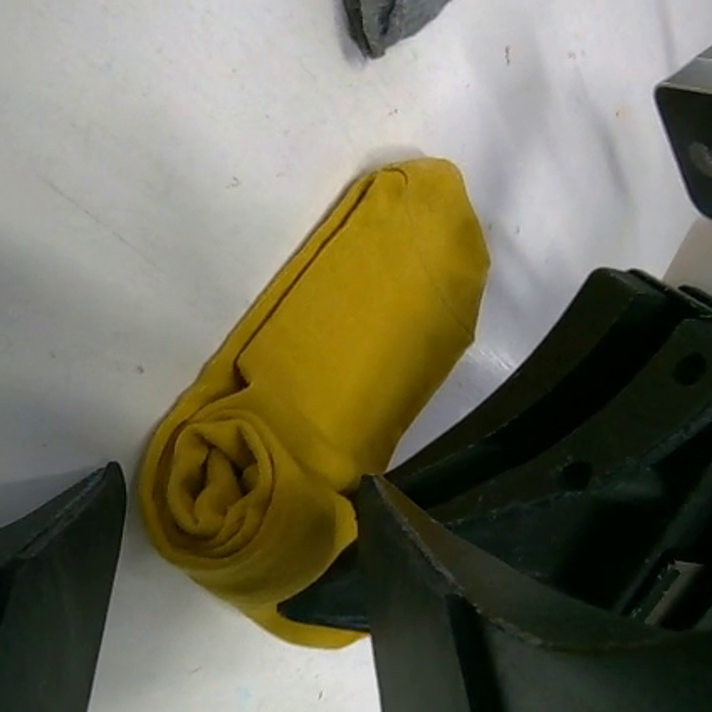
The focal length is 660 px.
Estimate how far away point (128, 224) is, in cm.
13.6
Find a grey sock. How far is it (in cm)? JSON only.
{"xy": [380, 24], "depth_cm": 15.3}
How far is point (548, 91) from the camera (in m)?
0.241
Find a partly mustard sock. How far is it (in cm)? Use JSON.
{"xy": [303, 407], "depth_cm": 18.0}
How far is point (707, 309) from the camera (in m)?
0.155
